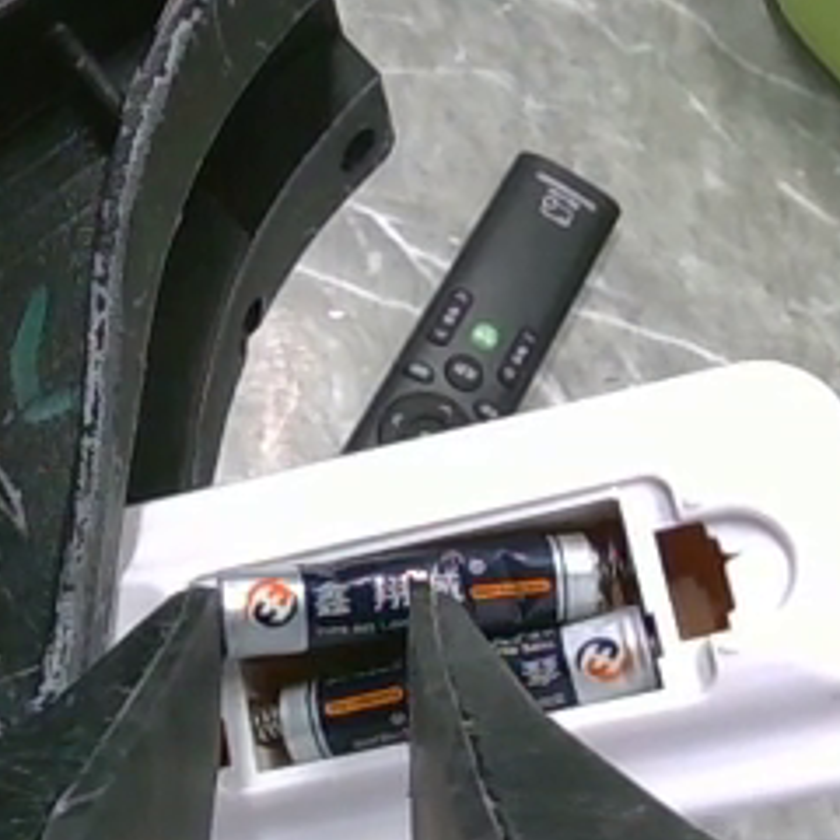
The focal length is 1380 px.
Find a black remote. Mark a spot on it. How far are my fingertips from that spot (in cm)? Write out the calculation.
Where the fingertips would meet: at (308, 629), depth ~ 14.9 cm
Black remote: at (467, 362), depth ~ 41.7 cm
Ahead = object depth - fingertip depth = 41.7 - 14.9 = 26.8 cm
Right of the fingertips ~ 3.8 cm
Down from the fingertips ~ -4.7 cm
Straight-line distance = sqrt(ahead**2 + right**2 + down**2) = sqrt(26.8**2 + 3.8**2 + (-4.7)**2) = 27.5 cm
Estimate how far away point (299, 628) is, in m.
0.153
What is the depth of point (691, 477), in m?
0.152
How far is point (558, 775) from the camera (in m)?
0.093
